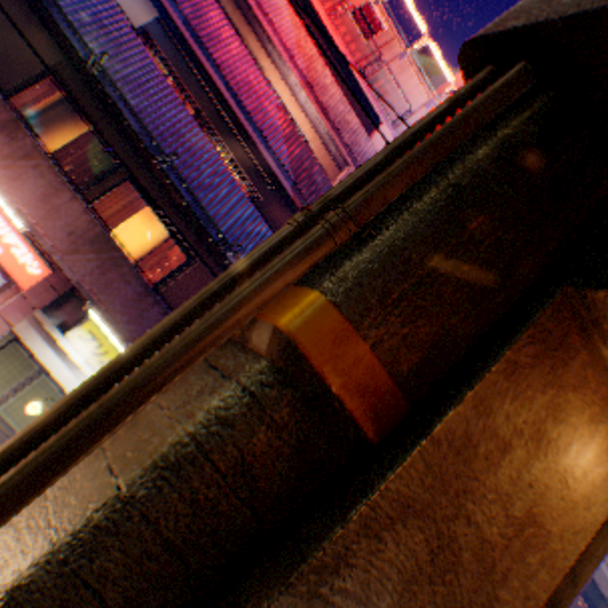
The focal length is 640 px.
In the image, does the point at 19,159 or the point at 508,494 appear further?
the point at 19,159

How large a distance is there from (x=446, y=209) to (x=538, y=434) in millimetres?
1554

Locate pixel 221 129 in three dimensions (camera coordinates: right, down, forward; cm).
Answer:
(-237, -525, 1875)

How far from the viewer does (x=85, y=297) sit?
15.9 metres

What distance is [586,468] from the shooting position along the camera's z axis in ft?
14.2

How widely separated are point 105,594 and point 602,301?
3.24 metres

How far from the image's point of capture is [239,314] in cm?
397

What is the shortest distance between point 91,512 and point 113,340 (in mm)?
12602

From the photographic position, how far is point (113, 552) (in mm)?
3569

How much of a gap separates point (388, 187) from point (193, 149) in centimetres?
1267

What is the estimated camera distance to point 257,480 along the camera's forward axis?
3.80 meters

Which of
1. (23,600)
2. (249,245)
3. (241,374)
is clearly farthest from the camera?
(249,245)

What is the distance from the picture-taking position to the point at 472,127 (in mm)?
4492

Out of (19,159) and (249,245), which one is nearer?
(19,159)

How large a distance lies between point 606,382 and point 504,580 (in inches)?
56.6

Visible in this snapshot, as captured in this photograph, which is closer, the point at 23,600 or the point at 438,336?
the point at 23,600

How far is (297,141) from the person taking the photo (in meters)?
19.6

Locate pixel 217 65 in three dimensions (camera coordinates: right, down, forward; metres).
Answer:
(-2.37, -6.75, 17.53)

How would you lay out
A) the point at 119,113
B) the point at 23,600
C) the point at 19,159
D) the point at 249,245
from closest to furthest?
the point at 23,600
the point at 19,159
the point at 119,113
the point at 249,245

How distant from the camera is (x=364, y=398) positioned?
3.94m

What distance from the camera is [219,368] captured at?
166 inches

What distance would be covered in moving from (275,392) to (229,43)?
54.5ft

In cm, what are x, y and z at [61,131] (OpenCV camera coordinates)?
(-592, -436, 1605)
